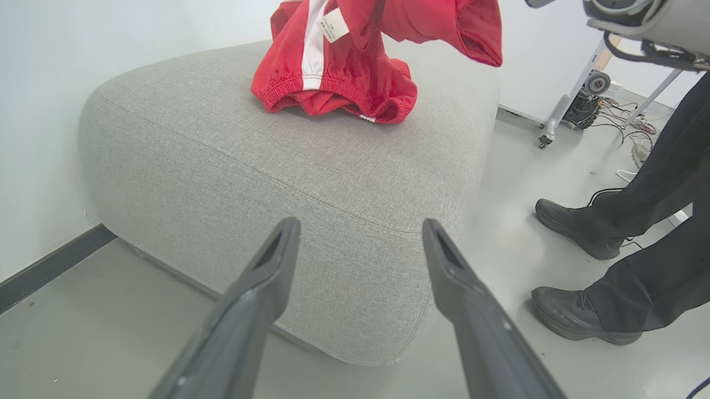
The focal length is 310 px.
Question: Any idea how far pixel <24, 288> is from pixel <491, 193>? Measure in centimetres. Roughly is fine. Say it as you would aloud.
Answer: one hundred eighteen centimetres

Question: Q: distance between pixel <331, 381> and pixel <596, 348>? Measure in centimetres. Roughly is fine. Say it as you would aloud.
Answer: fifty-nine centimetres

Question: Pixel <197, 115> from pixel <637, 100>, distance? Measure in centimetres. Roughly is fine. Say it as you would aloud.
Answer: three hundred eighty centimetres

Question: Relative to pixel <596, 348>, how far back does pixel <491, 193> sit? Measure in centimetres. Roughly is fine. Say it as you would aloud.
Answer: forty-two centimetres

